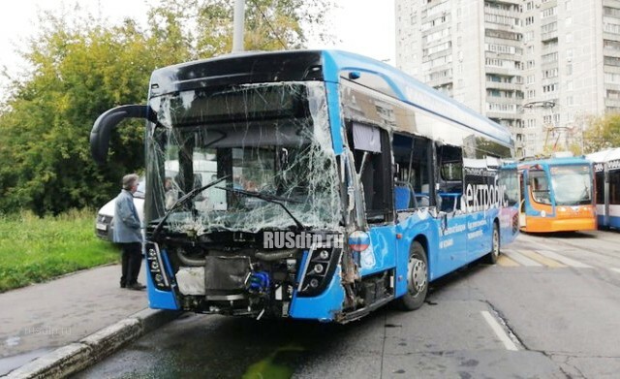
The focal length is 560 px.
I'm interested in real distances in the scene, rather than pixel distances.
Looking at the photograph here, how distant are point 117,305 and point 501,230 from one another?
28.3 feet

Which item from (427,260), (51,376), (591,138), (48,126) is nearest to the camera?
(51,376)

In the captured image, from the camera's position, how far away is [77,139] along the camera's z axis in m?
19.6

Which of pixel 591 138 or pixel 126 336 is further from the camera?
pixel 591 138

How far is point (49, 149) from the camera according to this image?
19.5 m

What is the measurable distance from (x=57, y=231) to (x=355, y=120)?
1105 centimetres

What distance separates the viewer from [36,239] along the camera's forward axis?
12.7m

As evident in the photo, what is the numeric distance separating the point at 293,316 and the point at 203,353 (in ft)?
3.97

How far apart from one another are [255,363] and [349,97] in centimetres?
277

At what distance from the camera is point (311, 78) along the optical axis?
529cm

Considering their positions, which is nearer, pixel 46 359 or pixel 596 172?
pixel 46 359

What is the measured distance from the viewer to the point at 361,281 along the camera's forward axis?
223 inches

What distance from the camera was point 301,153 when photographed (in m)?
5.35

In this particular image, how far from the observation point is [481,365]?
17.0 ft

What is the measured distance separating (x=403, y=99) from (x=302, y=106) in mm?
2155

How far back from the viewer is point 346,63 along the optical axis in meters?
5.62

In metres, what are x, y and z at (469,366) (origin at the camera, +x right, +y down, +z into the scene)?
(1.48, 1.64, 5.17)

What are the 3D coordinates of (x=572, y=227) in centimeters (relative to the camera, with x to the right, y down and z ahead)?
(933, 135, 1984)

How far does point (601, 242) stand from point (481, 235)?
31.4 ft

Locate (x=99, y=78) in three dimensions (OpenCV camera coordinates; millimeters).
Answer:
(-7653, -4011, 20234)

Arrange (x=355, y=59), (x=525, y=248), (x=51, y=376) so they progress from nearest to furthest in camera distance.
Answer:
(x=51, y=376) < (x=355, y=59) < (x=525, y=248)

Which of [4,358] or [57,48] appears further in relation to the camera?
[57,48]

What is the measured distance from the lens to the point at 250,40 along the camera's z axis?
20.2m
